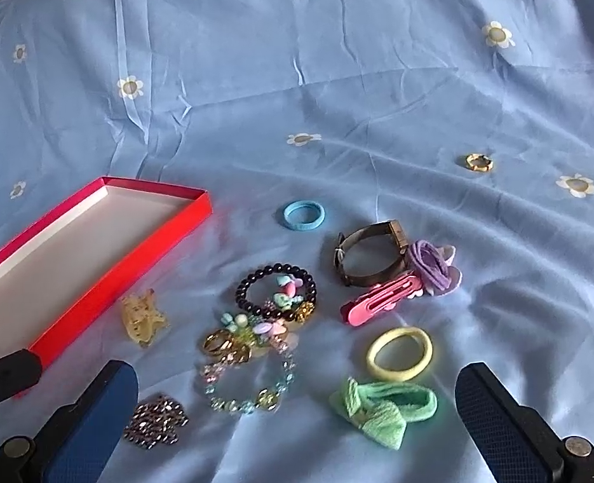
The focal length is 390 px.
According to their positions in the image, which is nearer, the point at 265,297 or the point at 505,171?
the point at 265,297

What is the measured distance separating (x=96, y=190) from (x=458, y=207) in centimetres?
46.4

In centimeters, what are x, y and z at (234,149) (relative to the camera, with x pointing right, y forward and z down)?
(-8.5, 52.0, -12.7)

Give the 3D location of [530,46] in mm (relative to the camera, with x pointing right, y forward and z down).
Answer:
(341, 446, -289)

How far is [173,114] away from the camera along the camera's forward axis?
594 millimetres

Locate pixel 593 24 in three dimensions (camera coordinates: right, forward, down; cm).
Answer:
(47.0, 41.4, -34.9)

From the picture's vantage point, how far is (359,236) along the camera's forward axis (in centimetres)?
31.9

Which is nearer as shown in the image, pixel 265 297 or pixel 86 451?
pixel 86 451

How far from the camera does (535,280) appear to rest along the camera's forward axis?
0.771 ft

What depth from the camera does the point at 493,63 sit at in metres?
0.466

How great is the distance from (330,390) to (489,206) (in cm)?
20.6

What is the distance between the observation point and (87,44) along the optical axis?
571 millimetres

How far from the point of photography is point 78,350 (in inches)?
10.91

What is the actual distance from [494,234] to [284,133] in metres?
0.334

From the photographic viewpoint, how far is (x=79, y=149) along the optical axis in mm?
623

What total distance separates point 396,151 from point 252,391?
31.8 centimetres

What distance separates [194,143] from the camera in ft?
1.866

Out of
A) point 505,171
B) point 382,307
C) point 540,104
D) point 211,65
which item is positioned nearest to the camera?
point 382,307

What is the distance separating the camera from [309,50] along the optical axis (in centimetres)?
55.4

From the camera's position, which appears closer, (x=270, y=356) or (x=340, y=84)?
(x=270, y=356)

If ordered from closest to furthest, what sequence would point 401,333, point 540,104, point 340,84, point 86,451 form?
point 86,451
point 401,333
point 540,104
point 340,84

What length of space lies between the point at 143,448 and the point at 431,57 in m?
0.571

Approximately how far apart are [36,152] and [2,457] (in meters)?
0.790
